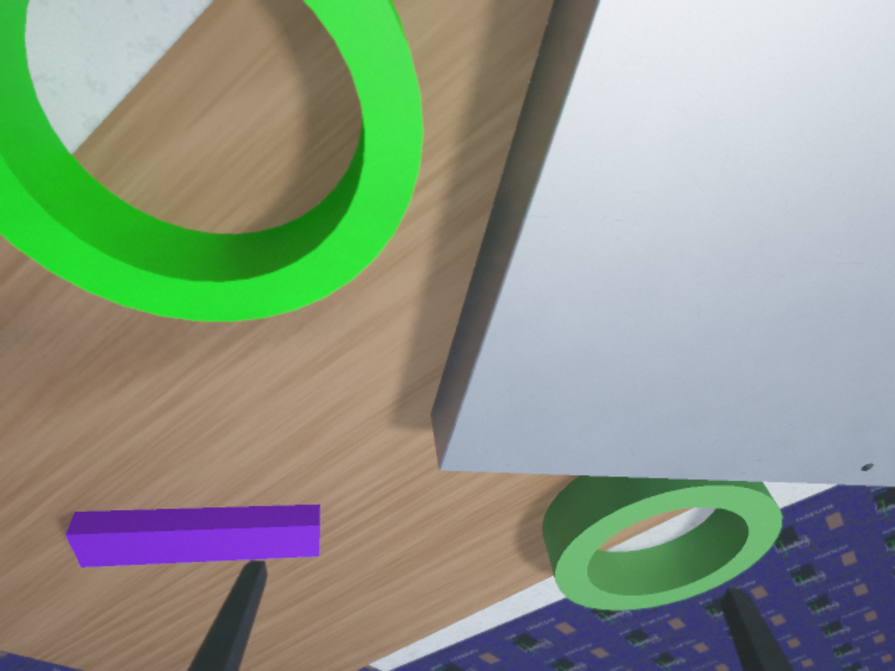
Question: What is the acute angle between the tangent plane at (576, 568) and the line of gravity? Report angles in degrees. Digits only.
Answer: 90

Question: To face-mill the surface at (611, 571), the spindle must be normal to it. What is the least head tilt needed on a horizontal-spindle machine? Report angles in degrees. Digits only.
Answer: 0

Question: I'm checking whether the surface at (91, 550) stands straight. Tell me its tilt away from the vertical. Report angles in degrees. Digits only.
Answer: 90

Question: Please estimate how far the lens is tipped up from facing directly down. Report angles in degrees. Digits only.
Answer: 41

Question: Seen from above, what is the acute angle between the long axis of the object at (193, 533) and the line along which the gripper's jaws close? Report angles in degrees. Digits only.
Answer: 6

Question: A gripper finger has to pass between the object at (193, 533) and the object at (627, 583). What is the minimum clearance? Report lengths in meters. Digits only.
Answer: 0.105

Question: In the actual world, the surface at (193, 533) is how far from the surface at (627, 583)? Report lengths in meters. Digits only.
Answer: 0.209

